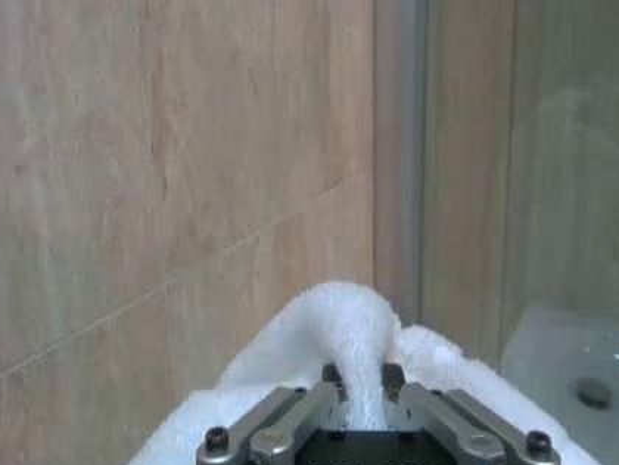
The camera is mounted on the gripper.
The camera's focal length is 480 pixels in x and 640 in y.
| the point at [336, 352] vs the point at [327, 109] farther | the point at [327, 109] |
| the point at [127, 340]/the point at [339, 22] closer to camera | the point at [127, 340] |
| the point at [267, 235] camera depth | 35cm |
